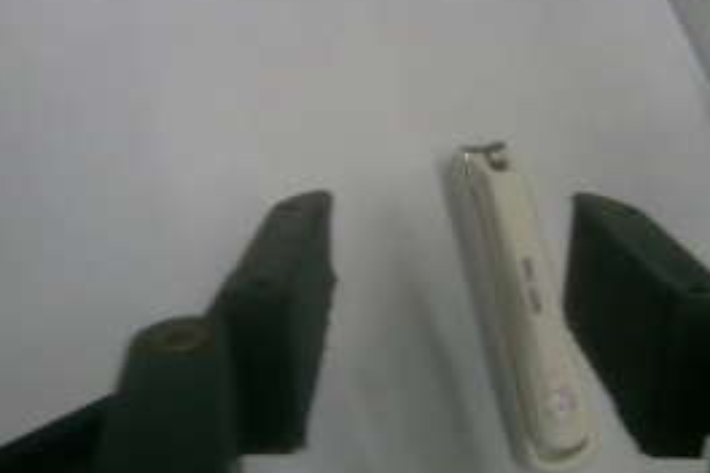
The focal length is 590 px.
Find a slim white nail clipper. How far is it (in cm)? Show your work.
Pixel: (517, 310)
Endpoints: (472, 146), (561, 468)
Size in pixels = sqrt((561 - 472)^2 + (468 - 146)^2) = 334 px
True size ≈ 7.2 cm
Depth = focal length * true size / size in pixels = 590 * 7.2 / 334 = 12.7 cm
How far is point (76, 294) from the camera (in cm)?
12.1
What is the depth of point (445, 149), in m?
0.145
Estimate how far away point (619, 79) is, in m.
0.161
